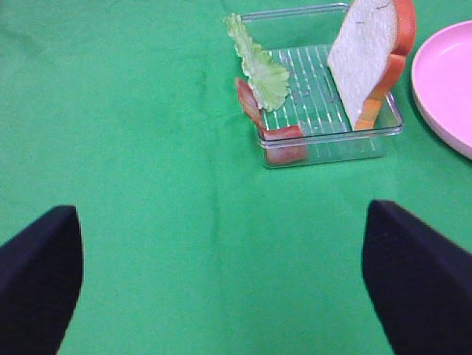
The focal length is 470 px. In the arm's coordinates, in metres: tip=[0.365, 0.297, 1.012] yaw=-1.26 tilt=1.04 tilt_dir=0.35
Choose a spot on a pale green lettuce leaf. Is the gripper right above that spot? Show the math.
Pale green lettuce leaf: at (268, 76)
Going straight down, the gripper lands: below the image
Offset right in the image ~ 0.042 m
Offset up in the image ~ 0.317 m
Image right, in the arm's axes = (cos(yaw), sin(yaw)) = (cos(-1.26), sin(-1.26)) = (0.306, -0.952)
Image up, in the arm's axes = (-sin(yaw), cos(yaw)) = (0.952, 0.306)
Move = offset right * image right + offset up * image up = 0.042 * (0.306, -0.952) + 0.317 * (0.952, 0.306) = (0.315, 0.057) m
Goal = tip + move = (0.365, 0.297) + (0.315, 0.057) = (0.680, 0.354) m
Distance to move = sqrt(0.315**2 + 0.057**2) = 0.320 m
Lined up (within 0.02 m)? 0.320 >= 0.02, so no
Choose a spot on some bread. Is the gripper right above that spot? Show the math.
Bread: at (367, 57)
Going straight down, the gripper lands: below the image
Offset right in the image ~ 0.131 m
Offset up in the image ~ 0.274 m
Image right, in the arm's axes = (cos(yaw), sin(yaw)) = (cos(-1.26), sin(-1.26)) = (0.306, -0.952)
Image up, in the arm's axes = (-sin(yaw), cos(yaw)) = (0.952, 0.306)
Move = offset right * image right + offset up * image up = 0.131 * (0.306, -0.952) + 0.274 * (0.952, 0.306) = (0.301, -0.041) m
Goal = tip + move = (0.365, 0.297) + (0.301, -0.041) = (0.666, 0.256) m
Distance to move = sqrt(0.301**2 + (-0.041)**2) = 0.304 m
Lined up (within 0.02 m)? 0.304 >= 0.02, so no
